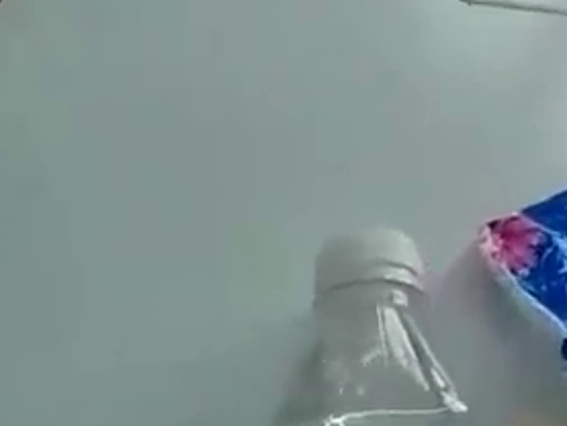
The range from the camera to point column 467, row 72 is 23.7 centimetres.
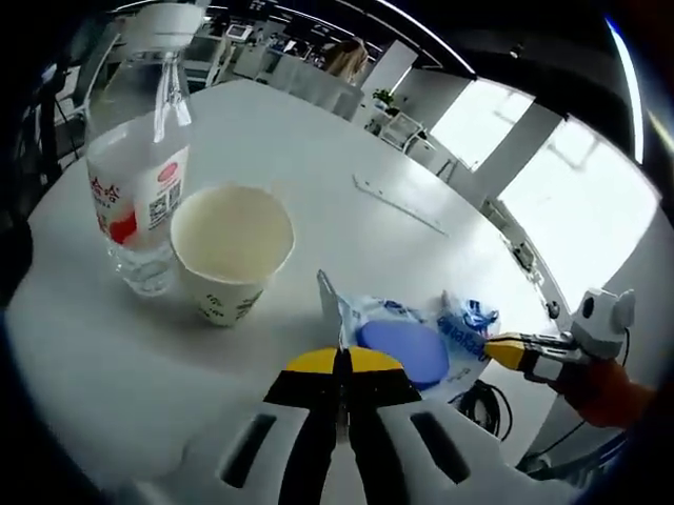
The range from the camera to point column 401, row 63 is 380.4 centimetres.
